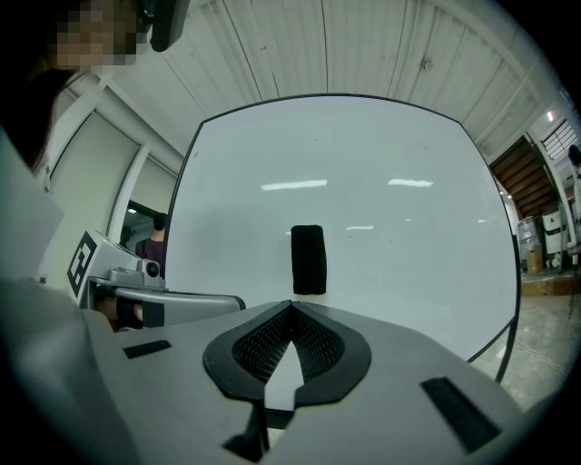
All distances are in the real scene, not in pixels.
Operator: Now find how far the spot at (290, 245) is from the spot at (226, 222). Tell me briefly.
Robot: Just about 15.8 centimeters.
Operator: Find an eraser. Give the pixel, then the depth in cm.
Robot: (309, 260), 24.3 centimeters
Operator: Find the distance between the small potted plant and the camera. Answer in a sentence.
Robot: I'd need a view that shows the small potted plant, and this one doesn't.
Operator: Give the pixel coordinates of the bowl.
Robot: There isn't a bowl in this view.
